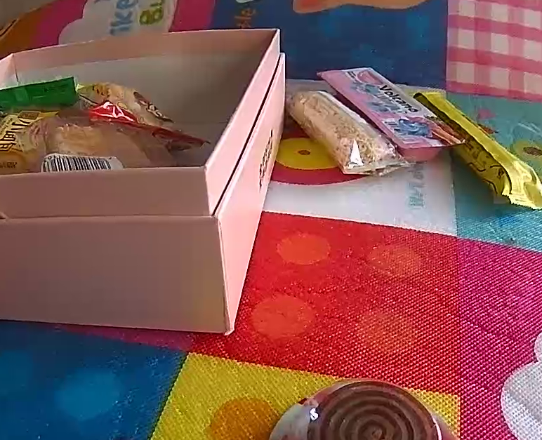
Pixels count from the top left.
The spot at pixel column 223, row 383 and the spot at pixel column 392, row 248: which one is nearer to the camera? the spot at pixel column 223, row 383
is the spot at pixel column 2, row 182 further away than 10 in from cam no
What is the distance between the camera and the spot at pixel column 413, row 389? 6.7 in
